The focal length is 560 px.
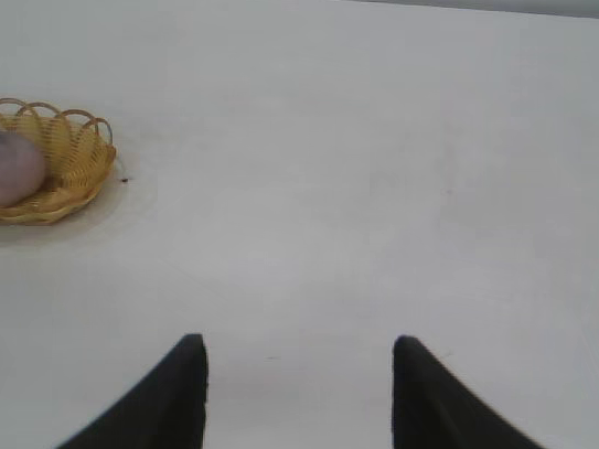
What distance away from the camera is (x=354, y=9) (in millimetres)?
670

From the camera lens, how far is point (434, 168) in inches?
19.42

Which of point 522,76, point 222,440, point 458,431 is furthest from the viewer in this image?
point 522,76

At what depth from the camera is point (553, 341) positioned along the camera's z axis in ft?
1.257

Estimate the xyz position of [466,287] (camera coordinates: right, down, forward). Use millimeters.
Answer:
(121, 46, 411)

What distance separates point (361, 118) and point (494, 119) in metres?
0.127

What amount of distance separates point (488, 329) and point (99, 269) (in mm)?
279

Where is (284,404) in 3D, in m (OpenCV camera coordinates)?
(-0.010, 0.111, 0.350)

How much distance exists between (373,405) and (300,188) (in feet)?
0.638

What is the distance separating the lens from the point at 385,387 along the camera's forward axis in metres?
0.359

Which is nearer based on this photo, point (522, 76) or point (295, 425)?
point (295, 425)

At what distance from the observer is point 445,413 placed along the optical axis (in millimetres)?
88

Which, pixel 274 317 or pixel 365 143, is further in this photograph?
pixel 365 143

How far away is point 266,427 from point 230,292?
10.1 centimetres

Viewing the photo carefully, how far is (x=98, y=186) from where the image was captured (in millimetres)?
443

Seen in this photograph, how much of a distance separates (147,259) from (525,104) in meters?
0.388

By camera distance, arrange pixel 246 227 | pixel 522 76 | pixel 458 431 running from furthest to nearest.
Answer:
1. pixel 522 76
2. pixel 246 227
3. pixel 458 431

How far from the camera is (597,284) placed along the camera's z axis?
0.416m

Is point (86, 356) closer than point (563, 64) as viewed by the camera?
Yes

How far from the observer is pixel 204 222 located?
447mm

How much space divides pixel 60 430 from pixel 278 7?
516mm

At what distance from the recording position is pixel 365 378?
0.362 m

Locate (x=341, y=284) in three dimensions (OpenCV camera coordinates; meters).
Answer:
(0.031, 0.043, 0.411)
